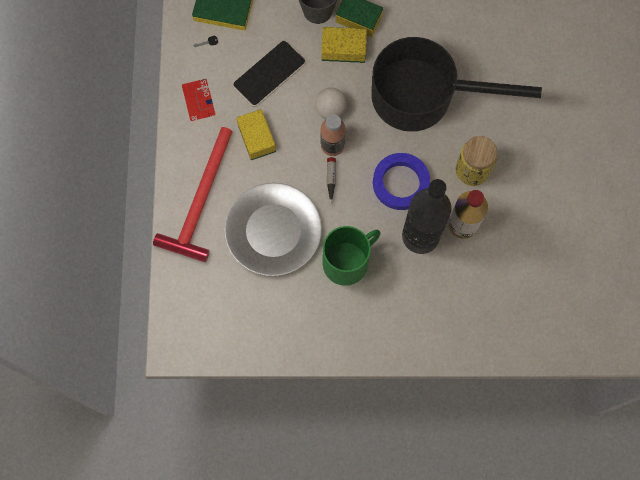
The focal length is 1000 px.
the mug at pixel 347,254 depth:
2.0 meters
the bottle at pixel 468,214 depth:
1.9 meters
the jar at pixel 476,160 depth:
1.9 meters
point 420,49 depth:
2.1 meters
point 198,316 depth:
2.0 meters
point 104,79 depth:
2.4 meters
